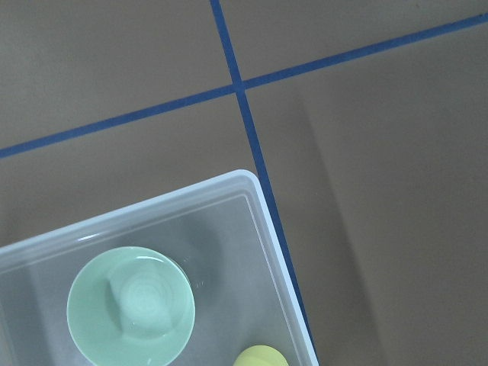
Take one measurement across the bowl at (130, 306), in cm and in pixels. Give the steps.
Real span ≈ 12.3 cm
Edges: (67, 306), (194, 306)
Span in pixels = 194 − 67 = 127 px
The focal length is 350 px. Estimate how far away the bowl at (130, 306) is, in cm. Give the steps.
Distance from the camera = focal length × real span / span in pixels = 350 × 12.3 / 127 = 33.9 cm
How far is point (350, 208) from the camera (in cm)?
36.5
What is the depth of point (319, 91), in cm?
37.2
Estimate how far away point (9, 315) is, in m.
0.375
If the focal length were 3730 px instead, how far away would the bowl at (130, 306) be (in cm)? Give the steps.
Distance from the camera = focal length × real span / span in pixels = 3730 × 12.3 / 127 = 361.3 cm
